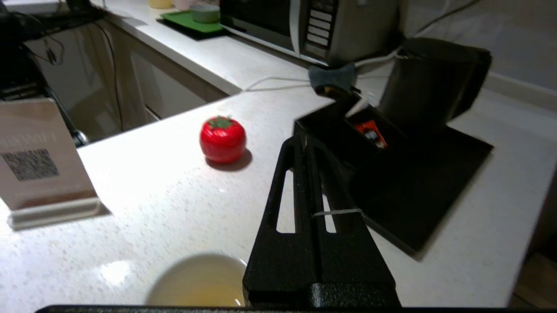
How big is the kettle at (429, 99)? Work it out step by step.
Actual size: about 16.2 cm
Edges: (417, 135), (449, 42)
Size in the image = sqrt((449 - 417)^2 + (135 - 42)^2) = 98 px
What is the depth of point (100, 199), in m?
0.40
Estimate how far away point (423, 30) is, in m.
0.85
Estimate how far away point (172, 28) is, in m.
1.02
